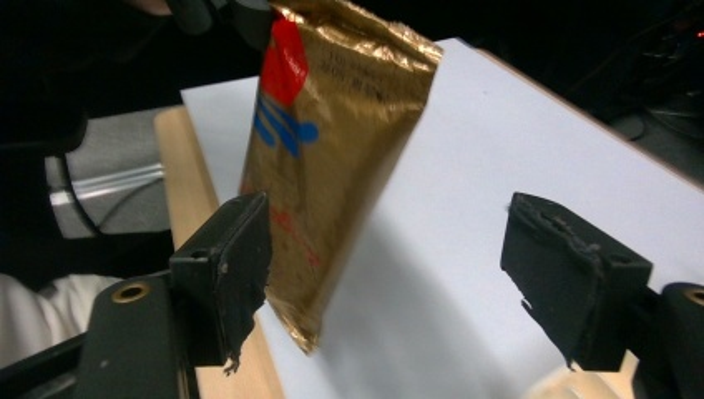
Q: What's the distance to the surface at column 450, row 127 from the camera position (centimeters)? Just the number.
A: 48.6
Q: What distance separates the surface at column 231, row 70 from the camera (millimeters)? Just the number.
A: 1365
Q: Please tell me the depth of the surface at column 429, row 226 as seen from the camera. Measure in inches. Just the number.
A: 14.4
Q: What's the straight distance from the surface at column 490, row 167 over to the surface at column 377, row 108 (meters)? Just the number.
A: 0.356
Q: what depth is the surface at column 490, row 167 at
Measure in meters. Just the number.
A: 0.432
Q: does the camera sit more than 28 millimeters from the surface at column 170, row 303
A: yep
